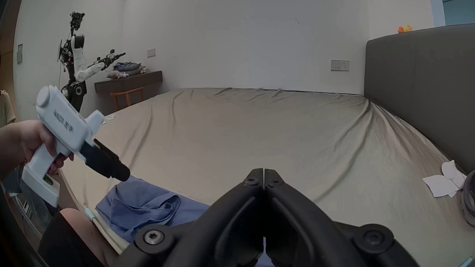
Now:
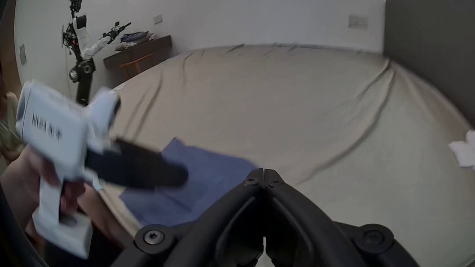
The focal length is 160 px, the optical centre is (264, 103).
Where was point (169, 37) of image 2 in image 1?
[160, 73]
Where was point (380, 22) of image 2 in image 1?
[361, 65]
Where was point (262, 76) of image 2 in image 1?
[248, 123]
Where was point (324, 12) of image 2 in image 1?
[308, 59]
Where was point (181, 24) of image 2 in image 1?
[173, 62]
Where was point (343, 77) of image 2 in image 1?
[323, 123]
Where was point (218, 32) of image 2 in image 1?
[208, 73]
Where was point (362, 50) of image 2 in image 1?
[344, 93]
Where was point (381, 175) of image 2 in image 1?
[353, 212]
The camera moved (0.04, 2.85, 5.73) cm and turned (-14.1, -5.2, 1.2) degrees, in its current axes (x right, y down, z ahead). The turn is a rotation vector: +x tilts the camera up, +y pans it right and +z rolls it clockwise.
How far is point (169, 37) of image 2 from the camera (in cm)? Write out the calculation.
In image 1: (160, 73)
Lens distortion: too large to triangulate
Depth: about 163.0 cm
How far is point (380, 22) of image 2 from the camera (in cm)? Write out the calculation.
In image 1: (361, 65)
Lens distortion: too large to triangulate
Depth: about 101.6 cm
